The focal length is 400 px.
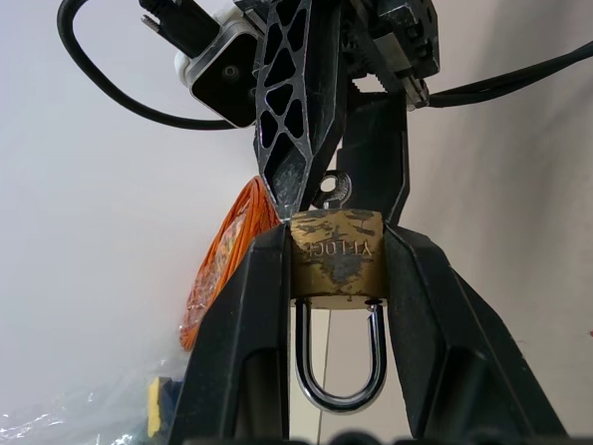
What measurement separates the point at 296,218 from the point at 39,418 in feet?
1.776

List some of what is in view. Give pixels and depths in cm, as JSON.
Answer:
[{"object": "padlock", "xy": [337, 261], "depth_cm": 9.1}, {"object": "key", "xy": [335, 189], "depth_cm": 11.5}]

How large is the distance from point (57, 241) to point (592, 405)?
0.700 m

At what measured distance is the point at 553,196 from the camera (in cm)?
18.9

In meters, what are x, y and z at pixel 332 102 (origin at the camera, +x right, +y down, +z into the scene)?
(0.010, -0.034, 0.112)

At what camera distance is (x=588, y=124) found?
186 mm

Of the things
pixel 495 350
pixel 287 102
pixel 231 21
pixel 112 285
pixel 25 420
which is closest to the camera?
pixel 495 350

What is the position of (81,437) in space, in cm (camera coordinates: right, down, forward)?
(-24.8, 24.8, 46.0)

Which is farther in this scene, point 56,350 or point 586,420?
point 56,350

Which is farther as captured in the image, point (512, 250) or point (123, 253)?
point (123, 253)

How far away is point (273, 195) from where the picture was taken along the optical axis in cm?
11.9

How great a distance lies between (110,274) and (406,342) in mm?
667

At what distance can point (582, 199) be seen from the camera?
17.5 centimetres

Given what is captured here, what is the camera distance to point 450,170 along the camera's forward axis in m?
0.272

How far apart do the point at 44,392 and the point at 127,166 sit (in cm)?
35.2

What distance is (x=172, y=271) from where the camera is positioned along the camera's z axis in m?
0.695

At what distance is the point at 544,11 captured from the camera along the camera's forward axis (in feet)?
0.818

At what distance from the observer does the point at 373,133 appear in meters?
0.160
